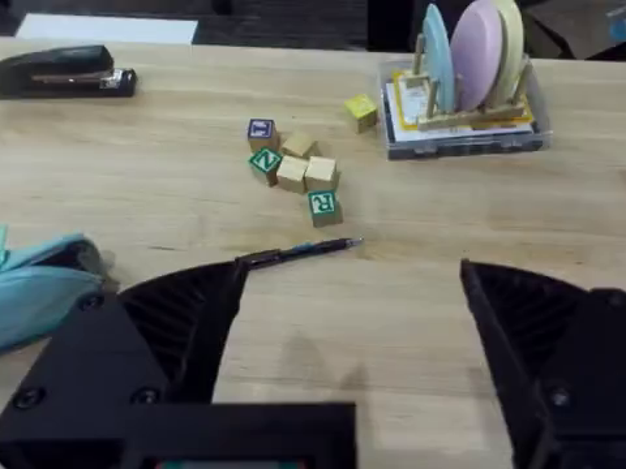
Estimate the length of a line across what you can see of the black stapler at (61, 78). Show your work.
Actual span ≈ 6.4 cm
Endpoints: (61, 49), (62, 97)
Span in pixels = √((62 - 61)² + (97 - 49)²) = 48 px
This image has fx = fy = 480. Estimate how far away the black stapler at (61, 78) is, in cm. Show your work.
Depth = focal length × actual span / span in pixels = 480 × 6.4 / 48 = 64.0 cm
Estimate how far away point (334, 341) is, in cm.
48.3
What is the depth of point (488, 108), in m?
0.547
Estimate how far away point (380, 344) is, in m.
0.481
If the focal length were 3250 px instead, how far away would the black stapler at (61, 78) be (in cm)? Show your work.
Depth = focal length × actual span / span in pixels = 3250 × 6.4 / 48 = 433.3 cm
